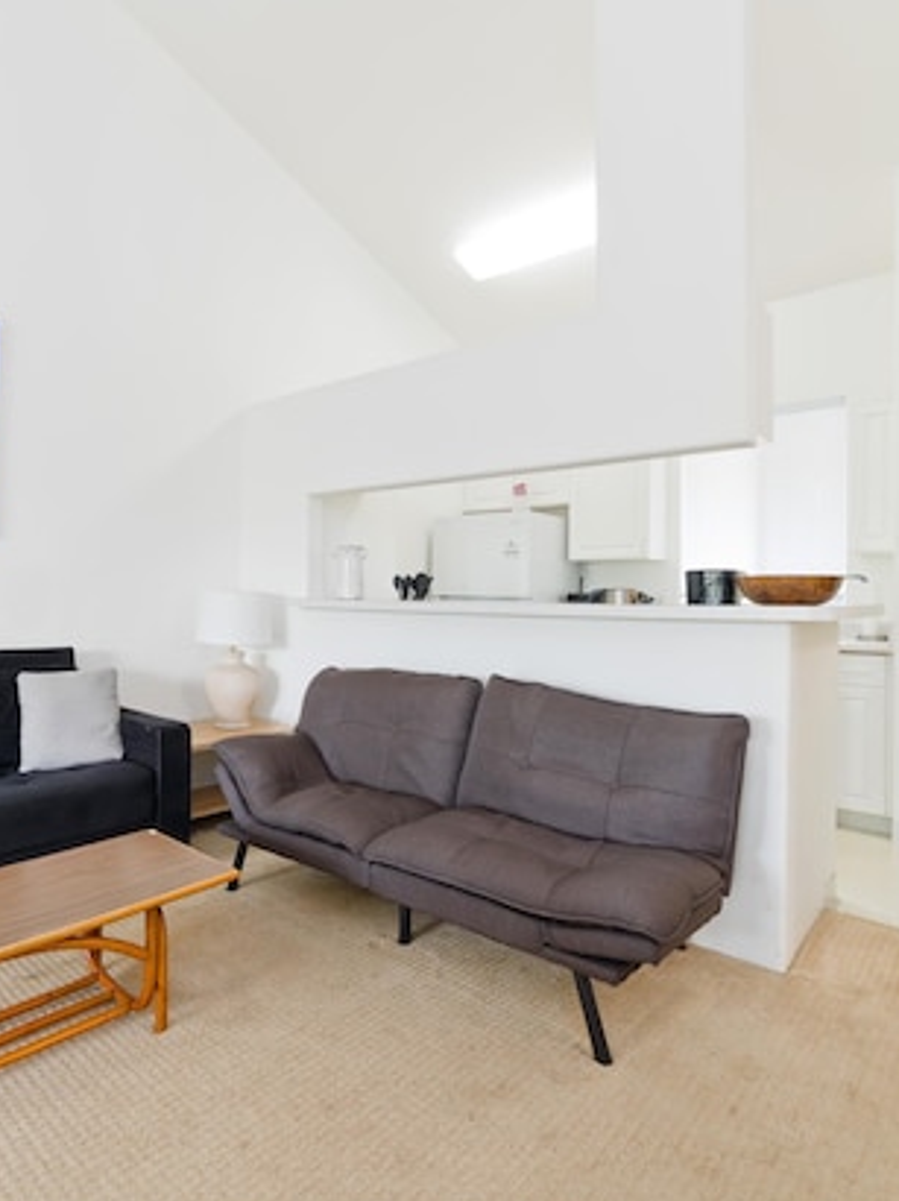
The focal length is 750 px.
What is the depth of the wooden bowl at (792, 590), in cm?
232.8
